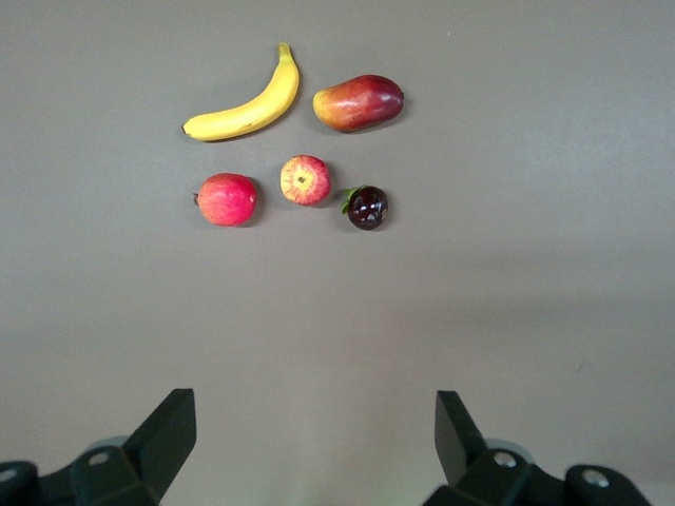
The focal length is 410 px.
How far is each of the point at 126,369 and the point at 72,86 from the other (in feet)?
1.465

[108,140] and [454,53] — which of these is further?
[108,140]

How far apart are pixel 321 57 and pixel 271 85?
0.085 meters

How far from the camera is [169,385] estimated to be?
0.663 metres

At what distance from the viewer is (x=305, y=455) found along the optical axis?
26.20 inches

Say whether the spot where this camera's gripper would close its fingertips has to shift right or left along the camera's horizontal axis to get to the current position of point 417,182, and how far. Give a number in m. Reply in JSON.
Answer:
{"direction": "right", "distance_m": 0.122}

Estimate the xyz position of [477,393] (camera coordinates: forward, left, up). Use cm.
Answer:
(63.3, -21.2, -21.2)

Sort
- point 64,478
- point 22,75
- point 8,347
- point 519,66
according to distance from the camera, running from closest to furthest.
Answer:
point 64,478 < point 519,66 < point 22,75 < point 8,347

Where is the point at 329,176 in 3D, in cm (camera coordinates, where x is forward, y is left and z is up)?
(55.5, 1.5, 11.0)

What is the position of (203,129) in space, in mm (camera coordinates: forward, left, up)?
(573, 194, 181)

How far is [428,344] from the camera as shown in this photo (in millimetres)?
628

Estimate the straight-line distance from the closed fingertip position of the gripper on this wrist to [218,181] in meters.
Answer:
0.448

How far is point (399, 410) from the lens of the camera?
2.117 ft

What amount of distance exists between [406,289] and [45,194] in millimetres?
579

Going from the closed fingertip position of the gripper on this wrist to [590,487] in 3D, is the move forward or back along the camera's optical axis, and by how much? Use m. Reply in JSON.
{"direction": "back", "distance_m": 0.072}

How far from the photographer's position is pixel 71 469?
3.96 inches

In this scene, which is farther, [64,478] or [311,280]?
[311,280]

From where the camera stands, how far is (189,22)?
23.13 inches

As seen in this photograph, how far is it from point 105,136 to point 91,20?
0.166 meters

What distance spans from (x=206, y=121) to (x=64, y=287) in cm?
35.8

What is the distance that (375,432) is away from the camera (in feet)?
2.141

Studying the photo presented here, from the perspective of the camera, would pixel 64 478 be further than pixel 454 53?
No

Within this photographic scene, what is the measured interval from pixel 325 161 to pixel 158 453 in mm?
521

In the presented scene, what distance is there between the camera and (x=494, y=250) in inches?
23.72

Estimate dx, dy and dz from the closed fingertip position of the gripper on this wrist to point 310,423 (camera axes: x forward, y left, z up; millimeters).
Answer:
(493, 38, -205)

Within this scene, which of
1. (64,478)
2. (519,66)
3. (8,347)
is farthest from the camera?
(8,347)

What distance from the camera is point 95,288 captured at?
2.128 feet
